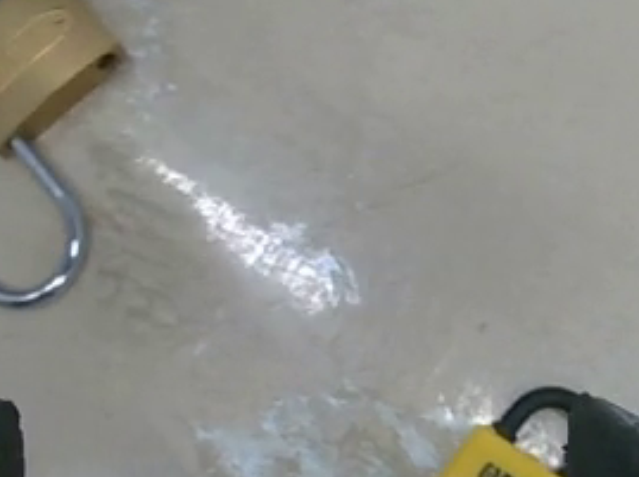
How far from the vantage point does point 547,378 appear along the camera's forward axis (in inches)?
13.02

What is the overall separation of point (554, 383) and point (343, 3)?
0.554 ft

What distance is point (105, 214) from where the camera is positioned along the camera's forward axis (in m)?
0.371

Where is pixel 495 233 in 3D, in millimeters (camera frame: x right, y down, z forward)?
(65, -1, 346)

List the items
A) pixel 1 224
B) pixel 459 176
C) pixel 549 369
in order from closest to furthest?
1. pixel 549 369
2. pixel 459 176
3. pixel 1 224

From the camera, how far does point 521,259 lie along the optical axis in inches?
13.48

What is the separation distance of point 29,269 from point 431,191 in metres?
0.161

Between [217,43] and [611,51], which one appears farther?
[217,43]

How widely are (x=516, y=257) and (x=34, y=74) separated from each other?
0.659 feet

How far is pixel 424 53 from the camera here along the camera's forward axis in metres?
0.367

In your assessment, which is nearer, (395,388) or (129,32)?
(395,388)

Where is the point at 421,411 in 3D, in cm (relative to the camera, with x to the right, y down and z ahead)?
(3.7, 6.3, 33.4)

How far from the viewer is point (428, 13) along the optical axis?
371 millimetres

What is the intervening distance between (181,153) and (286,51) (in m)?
0.058

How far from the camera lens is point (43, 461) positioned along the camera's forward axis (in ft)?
1.149

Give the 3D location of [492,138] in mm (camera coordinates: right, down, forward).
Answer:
(65, -37, 355)

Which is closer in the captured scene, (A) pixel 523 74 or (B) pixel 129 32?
(A) pixel 523 74

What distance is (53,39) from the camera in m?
0.376

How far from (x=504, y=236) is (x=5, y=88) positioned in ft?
0.669

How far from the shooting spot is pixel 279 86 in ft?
1.224

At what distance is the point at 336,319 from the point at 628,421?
22.2 centimetres

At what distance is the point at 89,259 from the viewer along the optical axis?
0.367m

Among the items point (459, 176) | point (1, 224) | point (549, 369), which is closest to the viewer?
point (549, 369)
